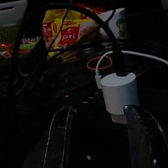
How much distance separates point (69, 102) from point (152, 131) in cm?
25.1

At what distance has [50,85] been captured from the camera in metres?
0.438

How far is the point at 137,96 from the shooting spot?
22.7 centimetres

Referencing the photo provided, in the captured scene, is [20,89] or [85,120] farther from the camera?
[20,89]

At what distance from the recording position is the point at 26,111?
38.3 centimetres

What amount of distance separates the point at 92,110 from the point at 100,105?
0.45 inches

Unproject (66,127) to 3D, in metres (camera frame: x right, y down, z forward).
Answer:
(-0.006, 0.015, 0.087)

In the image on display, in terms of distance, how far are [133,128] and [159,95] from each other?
185 millimetres

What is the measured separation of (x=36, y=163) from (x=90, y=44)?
418 mm

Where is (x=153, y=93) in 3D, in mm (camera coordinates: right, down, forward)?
(78, 11, 274)

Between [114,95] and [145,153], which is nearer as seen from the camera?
[145,153]

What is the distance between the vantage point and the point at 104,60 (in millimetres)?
434

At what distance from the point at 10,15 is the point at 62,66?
0.427 m

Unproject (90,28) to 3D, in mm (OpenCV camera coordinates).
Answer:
(17, -140, 615)

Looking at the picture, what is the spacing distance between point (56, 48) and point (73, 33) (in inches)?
2.23

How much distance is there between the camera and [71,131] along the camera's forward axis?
87 mm

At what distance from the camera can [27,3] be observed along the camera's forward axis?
82.3 centimetres

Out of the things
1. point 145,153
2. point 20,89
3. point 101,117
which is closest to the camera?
point 145,153

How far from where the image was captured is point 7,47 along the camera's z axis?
0.801m

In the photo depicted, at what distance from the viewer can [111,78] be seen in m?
0.230

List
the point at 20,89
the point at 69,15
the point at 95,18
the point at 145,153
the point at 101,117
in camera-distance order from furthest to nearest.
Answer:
the point at 69,15, the point at 20,89, the point at 101,117, the point at 95,18, the point at 145,153

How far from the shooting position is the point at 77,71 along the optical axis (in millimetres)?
448

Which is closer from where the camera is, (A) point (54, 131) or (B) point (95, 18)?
(A) point (54, 131)
